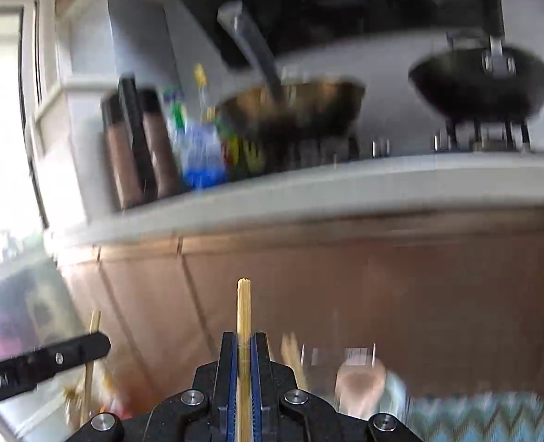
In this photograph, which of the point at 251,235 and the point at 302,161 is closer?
the point at 251,235

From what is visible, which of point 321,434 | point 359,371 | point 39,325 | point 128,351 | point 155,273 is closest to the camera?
point 321,434

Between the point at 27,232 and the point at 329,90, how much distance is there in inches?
40.87

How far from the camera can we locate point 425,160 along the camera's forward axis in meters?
0.272

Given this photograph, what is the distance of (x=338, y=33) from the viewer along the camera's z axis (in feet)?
2.342

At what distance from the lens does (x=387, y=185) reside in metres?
0.286

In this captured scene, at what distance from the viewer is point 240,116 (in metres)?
0.546

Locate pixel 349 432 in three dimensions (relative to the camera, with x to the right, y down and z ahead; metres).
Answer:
(0.023, 0.057, 0.061)

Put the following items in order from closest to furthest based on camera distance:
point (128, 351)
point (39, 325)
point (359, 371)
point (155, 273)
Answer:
point (359, 371) < point (155, 273) < point (128, 351) < point (39, 325)

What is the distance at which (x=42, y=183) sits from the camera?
58.7 cm

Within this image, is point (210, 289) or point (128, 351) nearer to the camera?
point (210, 289)

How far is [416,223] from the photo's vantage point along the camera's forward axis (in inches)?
11.35

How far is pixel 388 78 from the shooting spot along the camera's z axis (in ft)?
2.435

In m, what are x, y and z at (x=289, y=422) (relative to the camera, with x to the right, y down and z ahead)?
(0.006, 0.056, 0.067)

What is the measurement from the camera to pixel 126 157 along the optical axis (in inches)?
19.70

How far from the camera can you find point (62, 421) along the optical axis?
2.075 feet

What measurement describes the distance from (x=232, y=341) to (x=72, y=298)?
0.819m

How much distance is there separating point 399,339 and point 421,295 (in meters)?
0.072

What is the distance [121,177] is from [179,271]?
0.779ft

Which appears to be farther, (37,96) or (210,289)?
(37,96)

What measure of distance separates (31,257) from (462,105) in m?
1.292

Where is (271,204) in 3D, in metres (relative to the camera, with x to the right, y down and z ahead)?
(0.000, -0.020, 0.346)

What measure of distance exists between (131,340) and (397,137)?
915mm
